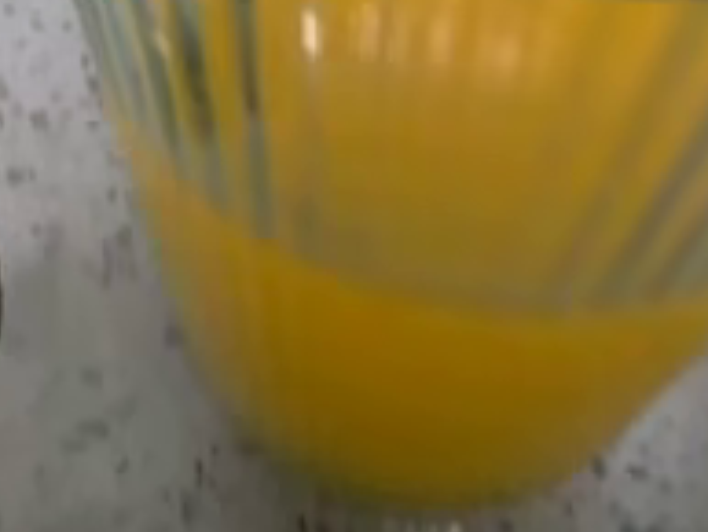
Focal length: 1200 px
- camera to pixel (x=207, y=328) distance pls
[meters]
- 0.132 meters
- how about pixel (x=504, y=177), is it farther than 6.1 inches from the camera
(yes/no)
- No
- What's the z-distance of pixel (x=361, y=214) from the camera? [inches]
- 3.3 inches
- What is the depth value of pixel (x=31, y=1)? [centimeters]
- 19.2 centimeters
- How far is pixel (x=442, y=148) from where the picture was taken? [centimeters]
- 7.4 centimeters
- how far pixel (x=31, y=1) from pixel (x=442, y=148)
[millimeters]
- 136 millimeters
